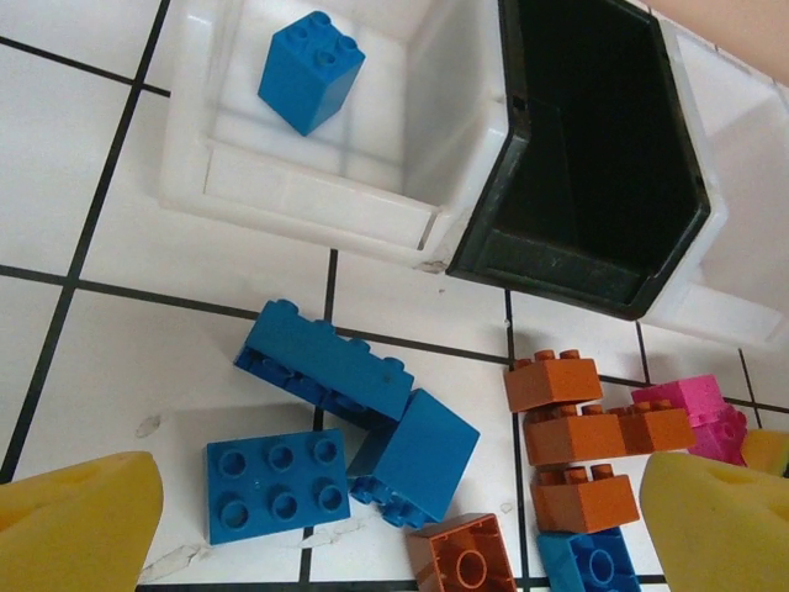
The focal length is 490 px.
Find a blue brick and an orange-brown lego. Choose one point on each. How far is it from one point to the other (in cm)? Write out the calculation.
Blue brick: pixel (407, 469), depth ≈ 17.5 cm
Orange-brown lego: pixel (571, 502), depth ≈ 20.8 cm
Difference across the image ≈ 7.6 cm
Depth difference = 20.8 - 17.5 = 3.3 cm
Distance = √(difference across the image² + depth difference²) = √(7.6² + 3.3²) = 8.3 cm
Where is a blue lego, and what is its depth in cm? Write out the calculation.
Position in the image: (313, 62)
Edges: (272, 108), (342, 35)
Apparent size = √((342 - 272)² + (108 - 35)²) = 101 px
True size ≈ 4.8 cm
Depth = focal length × true size / apparent size = 490 × 4.8 / 101 = 23.3 cm
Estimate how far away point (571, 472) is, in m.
0.21
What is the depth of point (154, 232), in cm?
20.0
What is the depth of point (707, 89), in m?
0.33
